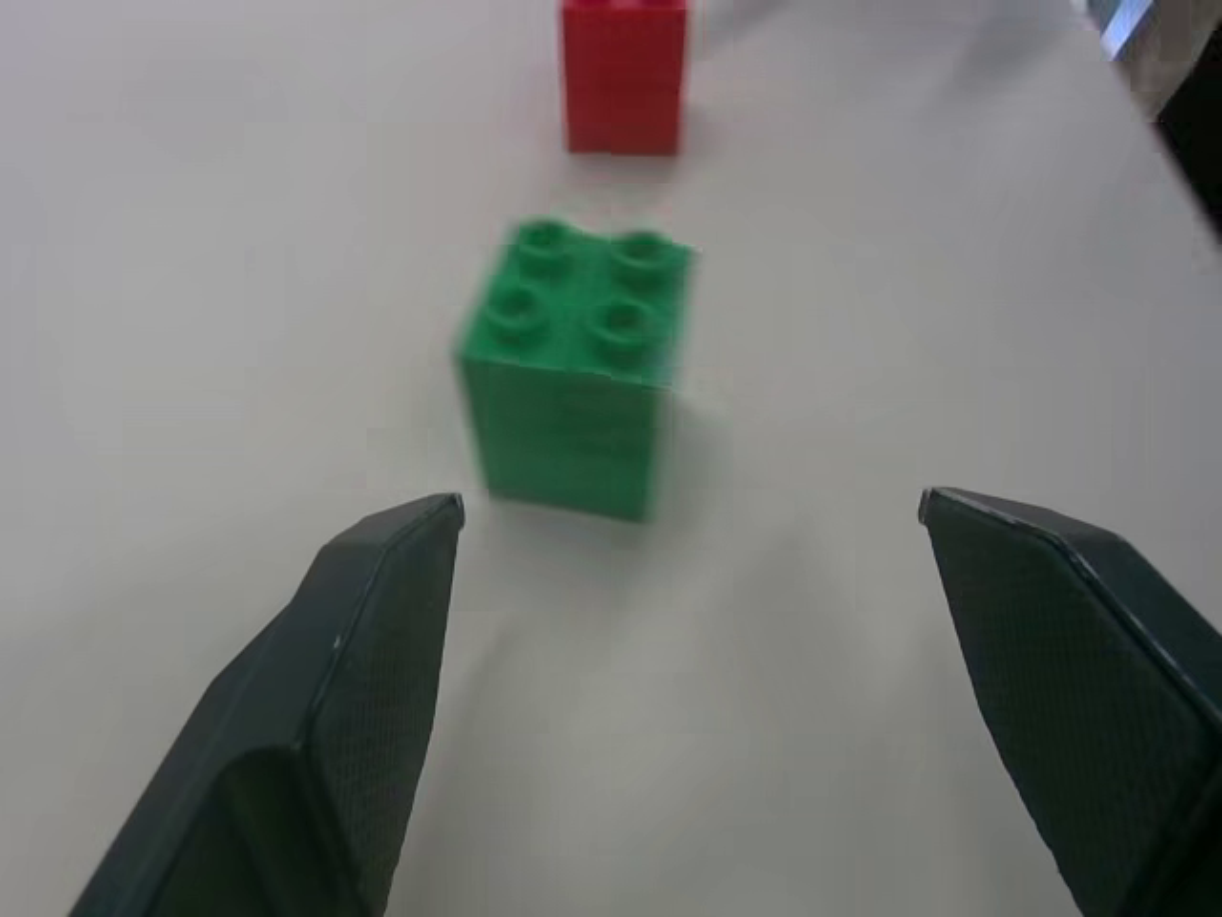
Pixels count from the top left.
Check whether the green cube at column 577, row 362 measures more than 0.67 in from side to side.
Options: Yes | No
Yes
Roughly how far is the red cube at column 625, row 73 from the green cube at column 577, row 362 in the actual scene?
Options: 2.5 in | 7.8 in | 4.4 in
4.4 in
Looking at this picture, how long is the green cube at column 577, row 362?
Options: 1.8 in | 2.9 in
1.8 in
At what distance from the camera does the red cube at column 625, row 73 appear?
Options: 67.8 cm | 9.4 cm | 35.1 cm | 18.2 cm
18.2 cm
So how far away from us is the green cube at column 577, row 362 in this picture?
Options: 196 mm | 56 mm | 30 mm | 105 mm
105 mm
